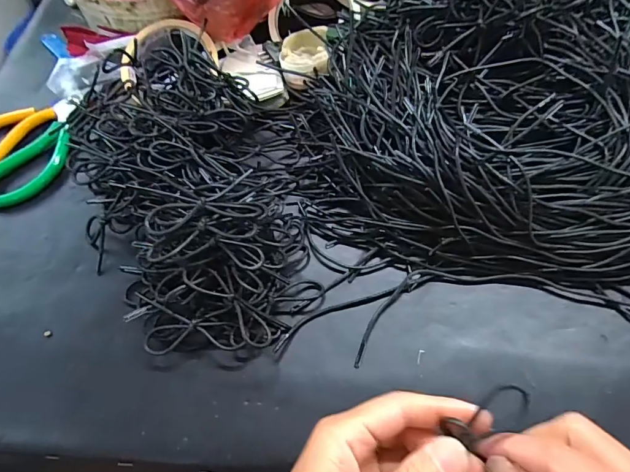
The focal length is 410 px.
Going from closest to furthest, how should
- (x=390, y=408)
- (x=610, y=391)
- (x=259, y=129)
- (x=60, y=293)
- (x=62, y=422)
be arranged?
1. (x=390, y=408)
2. (x=610, y=391)
3. (x=62, y=422)
4. (x=60, y=293)
5. (x=259, y=129)

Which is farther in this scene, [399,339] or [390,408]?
[399,339]

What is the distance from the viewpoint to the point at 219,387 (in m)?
0.274

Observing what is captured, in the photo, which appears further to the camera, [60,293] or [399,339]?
[60,293]

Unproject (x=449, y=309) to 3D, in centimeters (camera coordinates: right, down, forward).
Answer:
(9.6, 5.2, 28.7)

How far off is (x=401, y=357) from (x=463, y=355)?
4.1cm

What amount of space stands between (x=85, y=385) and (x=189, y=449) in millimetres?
90

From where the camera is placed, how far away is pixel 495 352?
26.9cm

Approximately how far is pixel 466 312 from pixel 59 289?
0.303 m

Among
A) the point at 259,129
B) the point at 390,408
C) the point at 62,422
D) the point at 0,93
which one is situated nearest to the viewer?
the point at 390,408

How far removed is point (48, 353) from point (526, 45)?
0.425 m

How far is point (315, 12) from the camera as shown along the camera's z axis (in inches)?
17.25

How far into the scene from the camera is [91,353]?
0.295 m

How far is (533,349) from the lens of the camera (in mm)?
270

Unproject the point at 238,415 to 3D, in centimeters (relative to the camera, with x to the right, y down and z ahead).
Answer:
(-4.9, 11.5, 26.3)

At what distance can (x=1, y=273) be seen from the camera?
336 mm

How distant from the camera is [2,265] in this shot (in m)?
0.339

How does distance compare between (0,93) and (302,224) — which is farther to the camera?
(0,93)

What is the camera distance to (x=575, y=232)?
27.9cm

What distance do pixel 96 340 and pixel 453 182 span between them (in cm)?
27.7

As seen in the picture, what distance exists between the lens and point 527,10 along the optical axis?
306mm

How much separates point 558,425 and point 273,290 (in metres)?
0.185

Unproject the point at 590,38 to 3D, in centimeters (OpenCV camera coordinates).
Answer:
(22.3, -16.0, 32.4)
